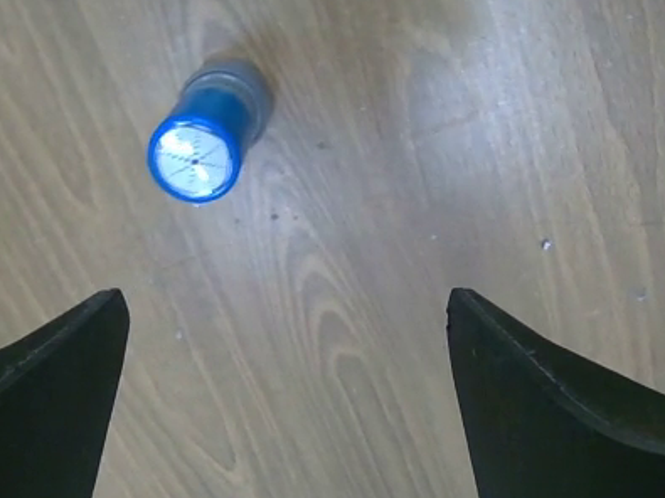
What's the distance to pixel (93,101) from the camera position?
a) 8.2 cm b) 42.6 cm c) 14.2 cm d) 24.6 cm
d) 24.6 cm
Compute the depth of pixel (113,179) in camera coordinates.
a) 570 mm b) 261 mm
b) 261 mm
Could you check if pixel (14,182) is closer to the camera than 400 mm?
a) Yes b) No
a) Yes
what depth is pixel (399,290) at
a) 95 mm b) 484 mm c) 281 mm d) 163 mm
c) 281 mm
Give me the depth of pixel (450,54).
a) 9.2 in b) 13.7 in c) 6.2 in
a) 9.2 in
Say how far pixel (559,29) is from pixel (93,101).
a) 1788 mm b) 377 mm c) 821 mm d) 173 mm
d) 173 mm
